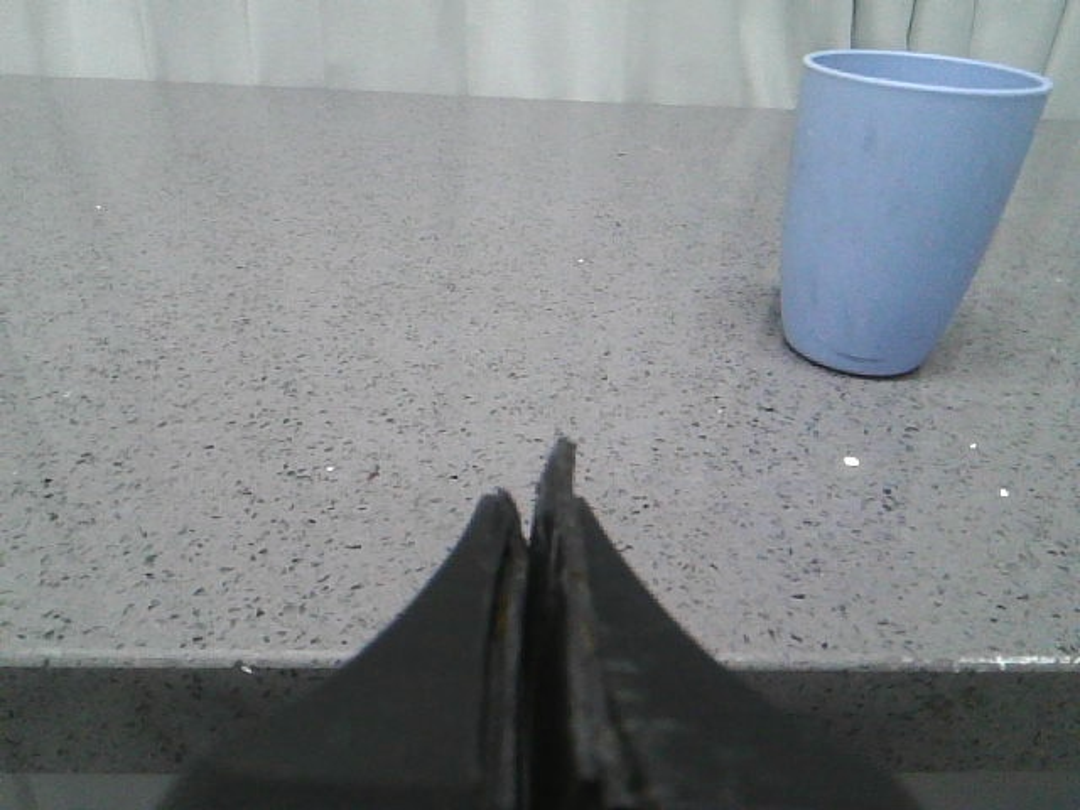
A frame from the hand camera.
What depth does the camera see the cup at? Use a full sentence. From the viewpoint of this photo, the cup is 25.6 centimeters away.
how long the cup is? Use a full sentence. The maximum extent of the cup is roughly 12.0 centimeters.
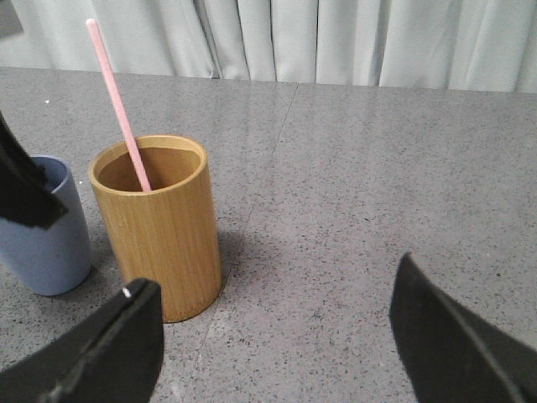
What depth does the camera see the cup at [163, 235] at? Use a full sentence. From the viewpoint of this photo, the cup at [163, 235] is 28.6 centimeters away.
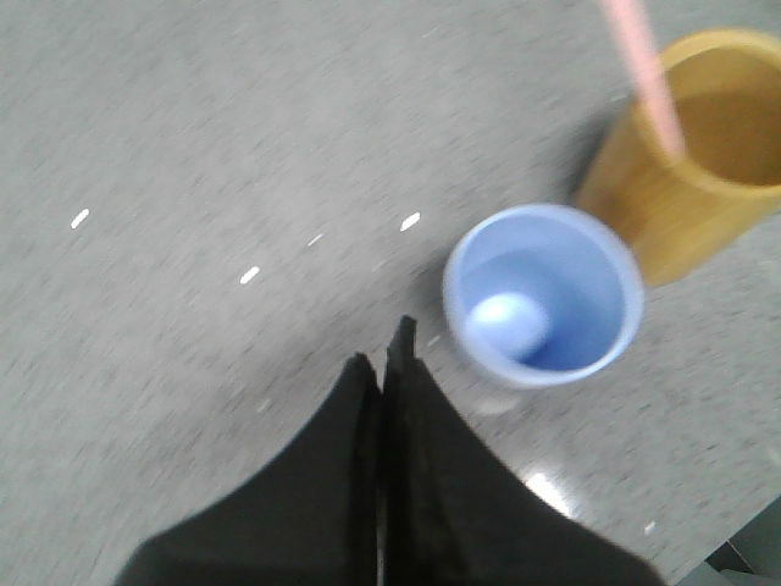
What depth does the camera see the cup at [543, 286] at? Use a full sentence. From the viewpoint of this photo, the cup at [543, 286] is 33.1 centimeters away.
